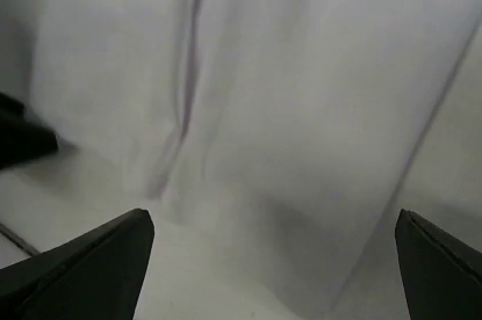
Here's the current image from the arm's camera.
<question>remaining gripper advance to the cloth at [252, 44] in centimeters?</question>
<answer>approximately 8.5 centimetres</answer>
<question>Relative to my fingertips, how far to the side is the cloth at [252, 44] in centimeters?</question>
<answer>left 1.2 centimetres</answer>
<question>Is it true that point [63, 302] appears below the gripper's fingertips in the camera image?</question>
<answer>yes</answer>
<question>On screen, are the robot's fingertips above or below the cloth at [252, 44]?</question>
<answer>below</answer>
